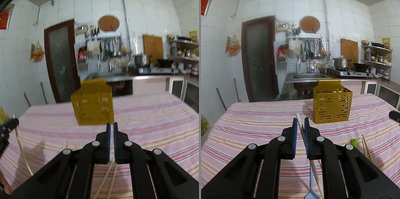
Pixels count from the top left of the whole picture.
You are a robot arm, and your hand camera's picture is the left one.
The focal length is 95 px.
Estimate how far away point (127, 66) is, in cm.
150.0
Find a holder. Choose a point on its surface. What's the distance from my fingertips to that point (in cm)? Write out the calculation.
Where the fingertips would meet: at (112, 126), depth ≈ 12.9 cm
Holder: at (94, 105), depth ≈ 33.0 cm
Ahead = object depth − fingertip depth = 33.0 − 12.9 = 20.1 cm
Right of the fingertips ≈ -6.1 cm
Down from the fingertips ≈ -1.8 cm
Straight-line distance = √(ahead² + right² + down²) = √(20.1² + (-6.1)² + (-1.8)²) = 21.1 cm
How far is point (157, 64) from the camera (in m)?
1.413
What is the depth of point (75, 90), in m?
1.700
